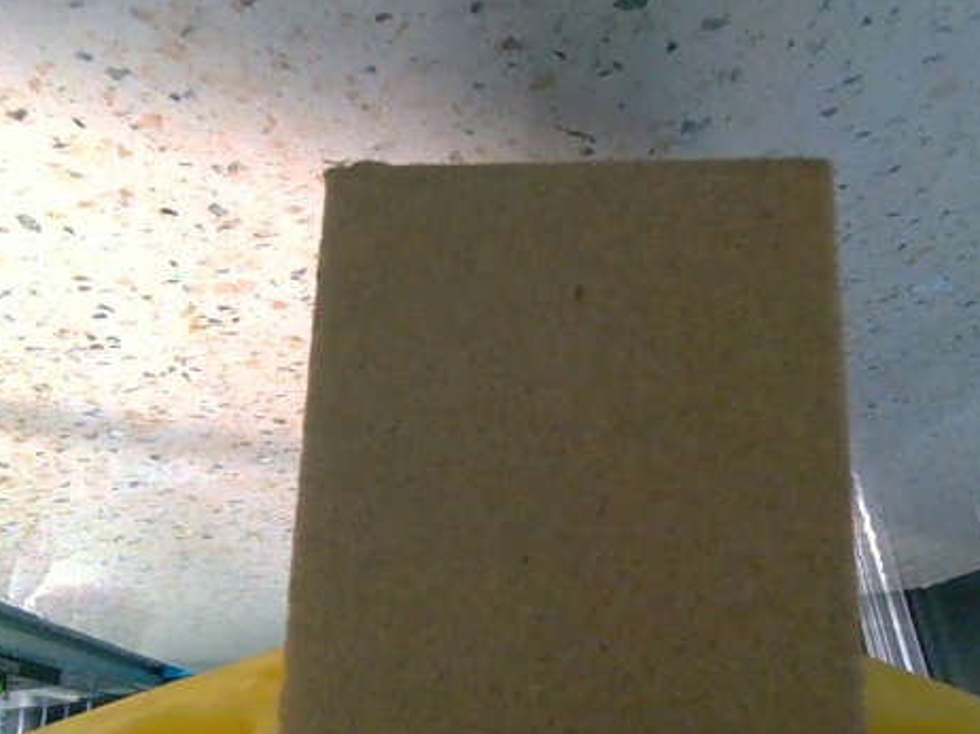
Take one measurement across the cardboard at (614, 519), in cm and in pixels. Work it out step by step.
Real span ≈ 3.8 cm
Edges: (298, 519), (849, 519)
Span in pixels = 849 - 298 = 551 px
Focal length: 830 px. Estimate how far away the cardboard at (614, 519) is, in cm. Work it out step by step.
Distance = focal length * real span / span in pixels = 830 * 3.8 / 551 = 5.7 cm
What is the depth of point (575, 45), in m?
0.10
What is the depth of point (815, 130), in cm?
12.7
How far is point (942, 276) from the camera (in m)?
0.18
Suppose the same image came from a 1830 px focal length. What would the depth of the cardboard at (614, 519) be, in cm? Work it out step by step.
Distance = focal length * real span / span in pixels = 1830 * 3.8 / 551 = 12.6 cm
